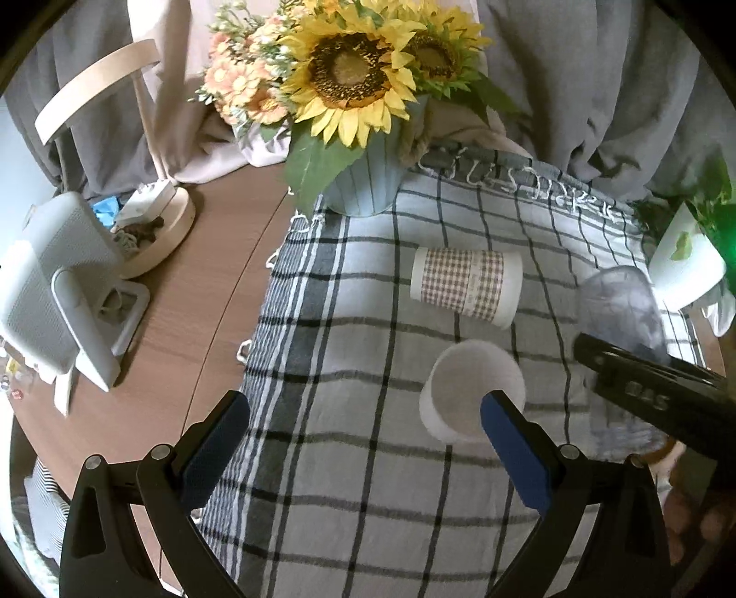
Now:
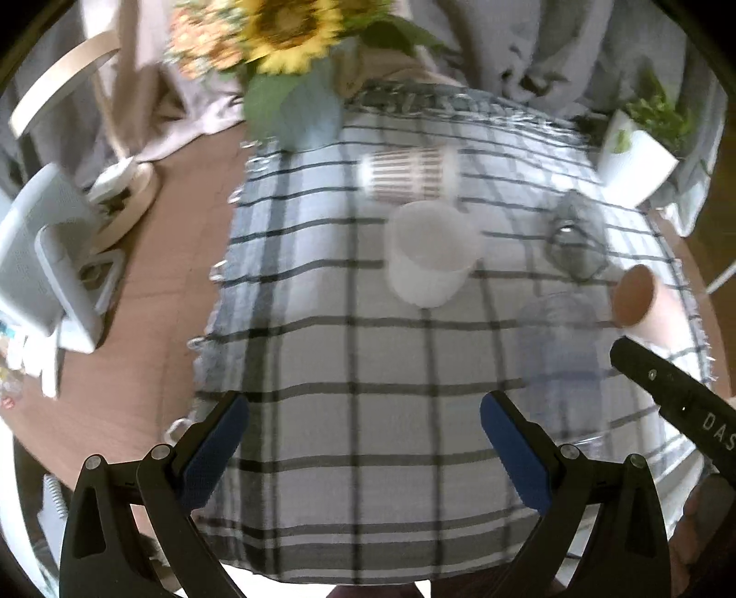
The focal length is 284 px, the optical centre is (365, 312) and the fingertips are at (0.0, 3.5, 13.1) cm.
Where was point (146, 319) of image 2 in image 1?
[162, 382]
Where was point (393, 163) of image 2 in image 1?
[450, 271]
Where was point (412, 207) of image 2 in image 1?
[461, 347]
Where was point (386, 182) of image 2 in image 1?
[438, 292]
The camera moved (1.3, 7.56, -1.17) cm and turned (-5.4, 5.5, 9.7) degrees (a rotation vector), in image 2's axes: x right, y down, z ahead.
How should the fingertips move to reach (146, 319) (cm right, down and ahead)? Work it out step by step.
In image 1: (162, 382)
Lens distortion: too large to triangulate
Depth by eye ≈ 23.2 cm
Right of the camera ≈ -23.0 cm
Down from the camera ≈ 0.8 cm
From the fingertips = (right, down, depth) − fingertips = (-23.0, 0.8, 23.2) − (0.0, 3.5, 13.1) = (-23.0, -2.7, 10.1) cm
Between the fingers? no
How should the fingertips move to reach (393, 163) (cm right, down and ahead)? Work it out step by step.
In image 1: (450, 271)
Lens distortion: too large to triangulate
Depth by eye ≈ 24.0 cm
Right of the camera ≈ 2.7 cm
Down from the camera ≈ -14.1 cm
From the fingertips = (right, down, depth) − fingertips = (2.7, -14.1, 24.0) − (0.0, 3.5, 13.1) = (2.7, -17.6, 10.9) cm
Between the fingers? no
